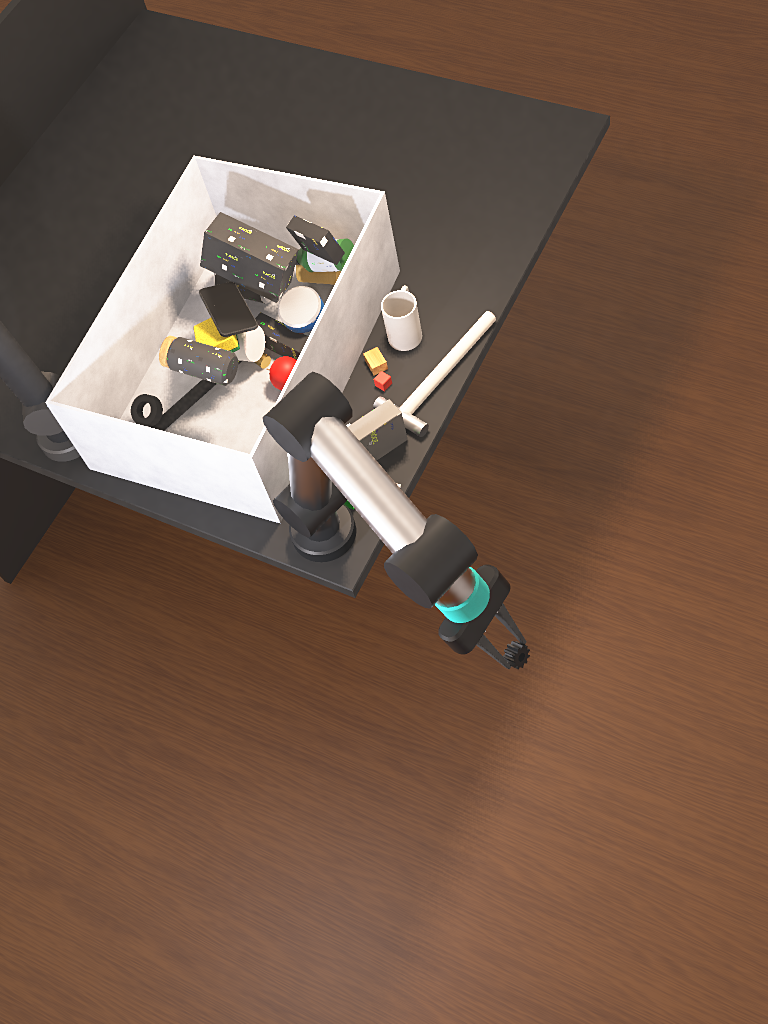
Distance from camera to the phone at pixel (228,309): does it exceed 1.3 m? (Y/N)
Y.

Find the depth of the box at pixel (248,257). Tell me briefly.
Its depth is about 2.22 m.

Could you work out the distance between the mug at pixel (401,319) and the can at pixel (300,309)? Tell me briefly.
0.20 m or so.

